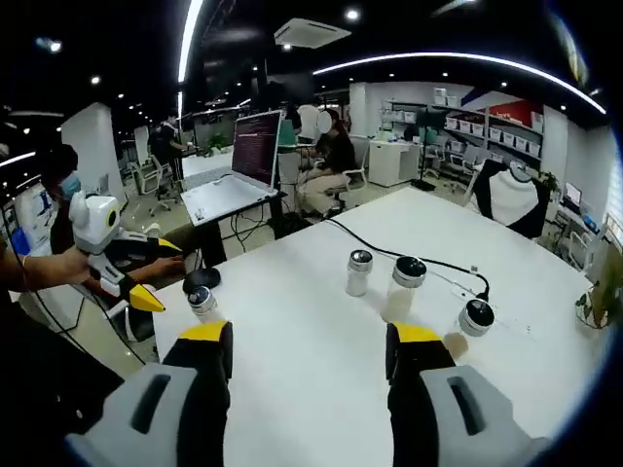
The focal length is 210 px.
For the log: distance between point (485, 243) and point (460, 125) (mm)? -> 4425 mm
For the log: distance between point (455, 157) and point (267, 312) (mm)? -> 4231 mm
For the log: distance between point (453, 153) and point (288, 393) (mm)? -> 4489 mm
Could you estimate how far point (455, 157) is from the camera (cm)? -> 300.6 cm
